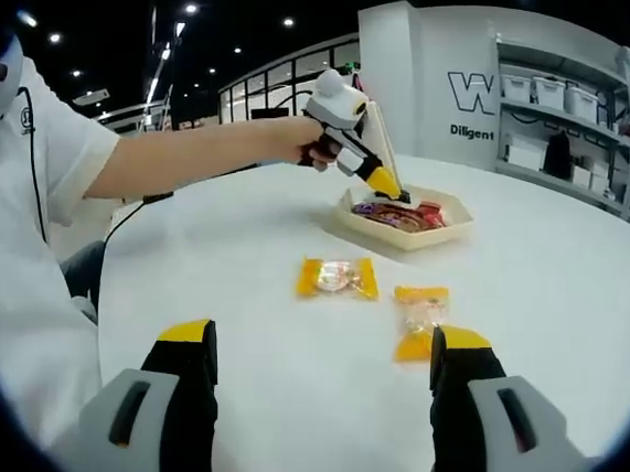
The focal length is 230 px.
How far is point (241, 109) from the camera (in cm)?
459.5
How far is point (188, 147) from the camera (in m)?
0.26
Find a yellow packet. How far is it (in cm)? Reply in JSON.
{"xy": [322, 277], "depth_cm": 20.6}
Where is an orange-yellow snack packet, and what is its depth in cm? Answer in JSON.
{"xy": [425, 304], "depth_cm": 16.7}
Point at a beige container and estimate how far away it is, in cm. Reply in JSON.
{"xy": [457, 216], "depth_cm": 32.0}
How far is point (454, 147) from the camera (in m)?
2.23
